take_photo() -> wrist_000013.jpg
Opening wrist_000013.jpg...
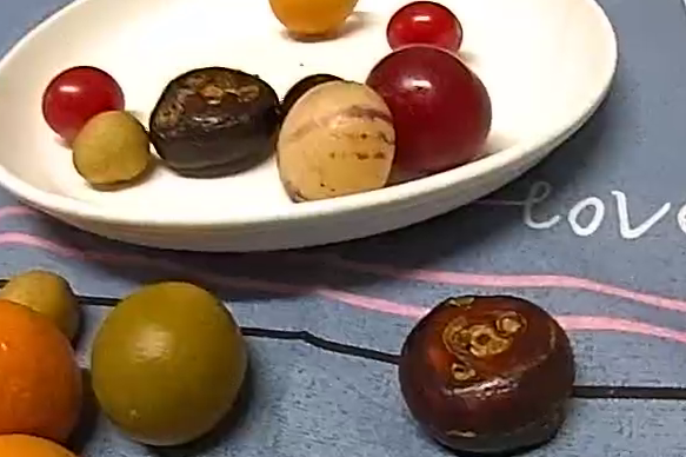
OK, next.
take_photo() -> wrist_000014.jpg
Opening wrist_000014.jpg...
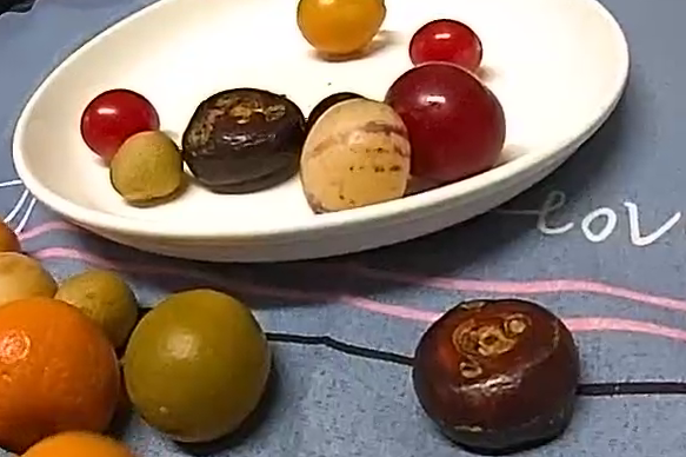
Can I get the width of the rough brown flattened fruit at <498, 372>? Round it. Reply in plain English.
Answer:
I'd estimate 0.04 m.
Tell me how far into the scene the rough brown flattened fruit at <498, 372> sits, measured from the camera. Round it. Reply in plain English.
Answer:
Its depth is about 0.17 m.
